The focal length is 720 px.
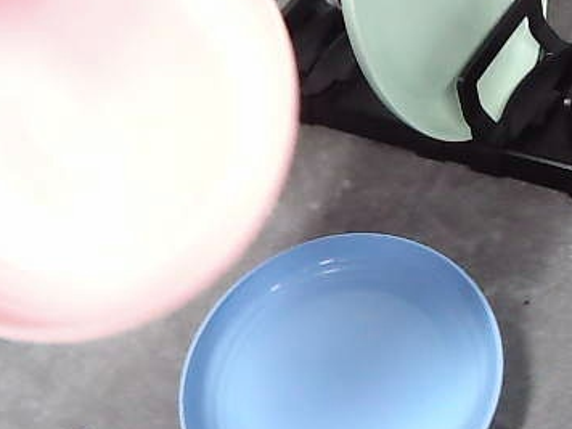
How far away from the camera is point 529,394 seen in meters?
0.403

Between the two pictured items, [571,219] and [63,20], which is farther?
[571,219]

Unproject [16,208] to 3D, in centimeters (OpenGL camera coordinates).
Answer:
(-12.4, 0.3, -33.7)

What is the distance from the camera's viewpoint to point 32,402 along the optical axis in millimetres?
517

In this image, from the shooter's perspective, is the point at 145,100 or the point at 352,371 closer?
the point at 145,100

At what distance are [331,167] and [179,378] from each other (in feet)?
0.667

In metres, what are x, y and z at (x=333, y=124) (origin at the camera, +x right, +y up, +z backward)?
(0.039, 0.073, -0.599)

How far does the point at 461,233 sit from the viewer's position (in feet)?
1.608

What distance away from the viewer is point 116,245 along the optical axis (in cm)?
32.8

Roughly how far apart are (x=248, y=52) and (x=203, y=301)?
242mm

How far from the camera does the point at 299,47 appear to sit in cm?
63.6

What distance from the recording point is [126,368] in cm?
50.8

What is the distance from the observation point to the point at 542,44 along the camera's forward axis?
1.729 feet

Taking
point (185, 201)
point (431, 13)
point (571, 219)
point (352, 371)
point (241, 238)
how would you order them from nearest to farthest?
point (241, 238) < point (185, 201) < point (352, 371) < point (571, 219) < point (431, 13)

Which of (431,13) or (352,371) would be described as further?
(431,13)

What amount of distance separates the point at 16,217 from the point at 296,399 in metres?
0.200

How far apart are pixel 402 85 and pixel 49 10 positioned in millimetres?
229

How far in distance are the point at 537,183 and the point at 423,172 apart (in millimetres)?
82

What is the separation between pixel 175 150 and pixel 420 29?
0.766 feet

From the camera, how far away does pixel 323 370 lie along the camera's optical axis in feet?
1.461

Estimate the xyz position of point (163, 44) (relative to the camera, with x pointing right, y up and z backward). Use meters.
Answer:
(-0.056, 0.077, -0.341)

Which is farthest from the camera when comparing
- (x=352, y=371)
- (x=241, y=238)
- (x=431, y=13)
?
(x=431, y=13)

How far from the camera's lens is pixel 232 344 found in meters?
0.473
